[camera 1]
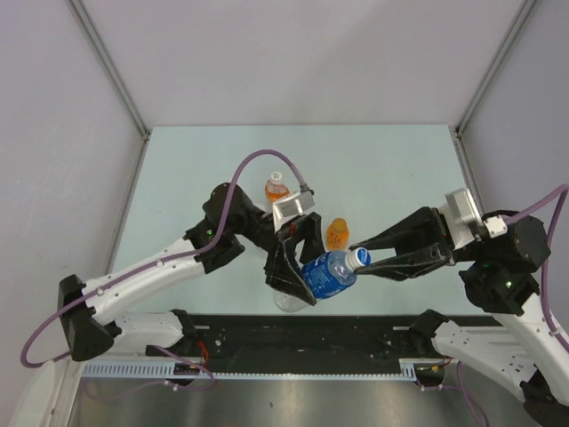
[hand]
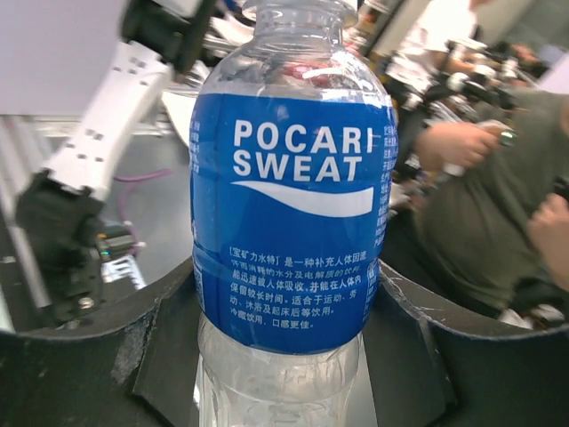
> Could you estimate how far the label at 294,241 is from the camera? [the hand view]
Approximately 8.6cm
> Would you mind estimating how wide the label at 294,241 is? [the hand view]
Approximately 5.4cm
